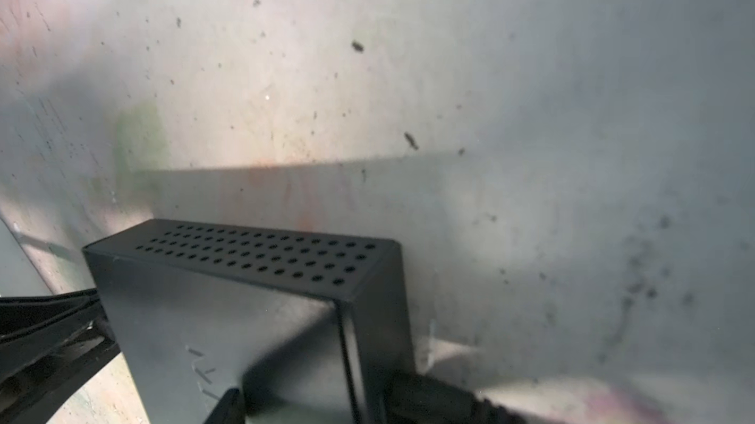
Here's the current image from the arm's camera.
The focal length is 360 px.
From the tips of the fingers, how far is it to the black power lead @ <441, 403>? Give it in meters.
Approx. 0.033 m
